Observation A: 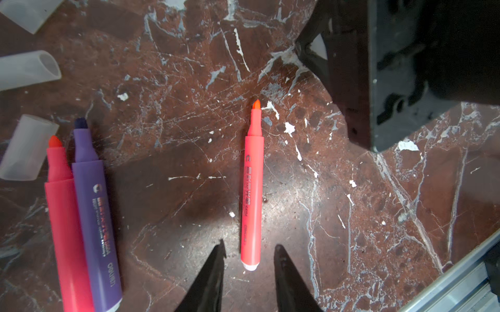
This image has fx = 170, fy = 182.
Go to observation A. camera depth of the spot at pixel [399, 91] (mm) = 66
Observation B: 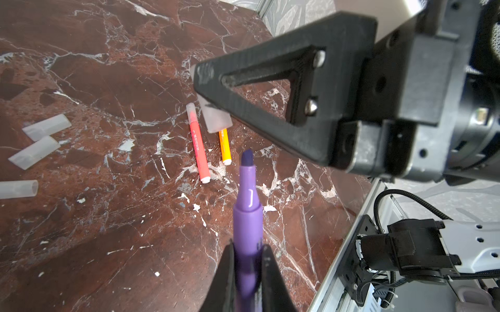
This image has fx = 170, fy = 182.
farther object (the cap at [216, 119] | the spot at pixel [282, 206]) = spot at pixel [282, 206]
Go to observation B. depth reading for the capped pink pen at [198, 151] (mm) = 281
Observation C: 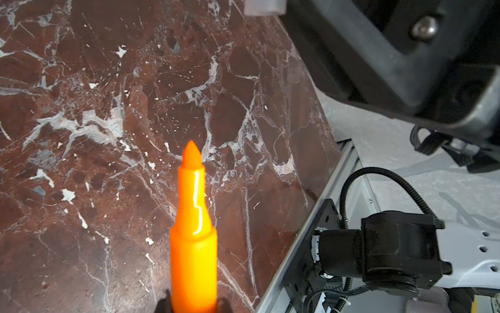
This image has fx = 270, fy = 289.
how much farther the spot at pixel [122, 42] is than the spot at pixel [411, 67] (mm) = 148
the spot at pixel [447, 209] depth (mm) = 706
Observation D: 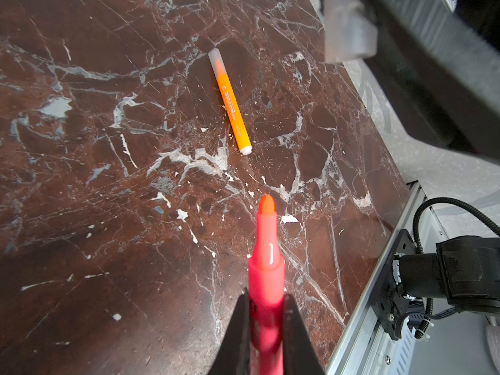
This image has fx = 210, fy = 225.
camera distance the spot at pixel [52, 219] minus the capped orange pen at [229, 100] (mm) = -102
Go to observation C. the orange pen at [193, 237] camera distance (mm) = 72
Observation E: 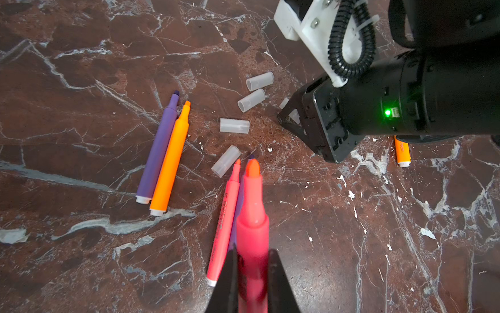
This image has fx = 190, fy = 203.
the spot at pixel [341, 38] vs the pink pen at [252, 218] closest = pink pen at [252, 218]
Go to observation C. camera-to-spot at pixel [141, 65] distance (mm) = 268
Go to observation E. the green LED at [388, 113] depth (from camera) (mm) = 132
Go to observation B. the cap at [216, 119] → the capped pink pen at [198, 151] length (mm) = 190
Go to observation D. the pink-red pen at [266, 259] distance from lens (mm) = 73
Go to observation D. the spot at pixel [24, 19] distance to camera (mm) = 188
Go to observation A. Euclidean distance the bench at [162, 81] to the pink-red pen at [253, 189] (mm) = 100
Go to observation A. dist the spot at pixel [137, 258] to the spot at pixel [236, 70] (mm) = 154
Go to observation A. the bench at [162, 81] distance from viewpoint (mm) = 128
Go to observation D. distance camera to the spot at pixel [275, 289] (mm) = 73
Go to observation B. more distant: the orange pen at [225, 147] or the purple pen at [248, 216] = orange pen
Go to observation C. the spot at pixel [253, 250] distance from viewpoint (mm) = 347
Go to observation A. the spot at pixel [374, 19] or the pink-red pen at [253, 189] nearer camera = spot at pixel [374, 19]
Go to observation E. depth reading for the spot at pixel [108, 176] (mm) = 202
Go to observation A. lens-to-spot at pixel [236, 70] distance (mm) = 139
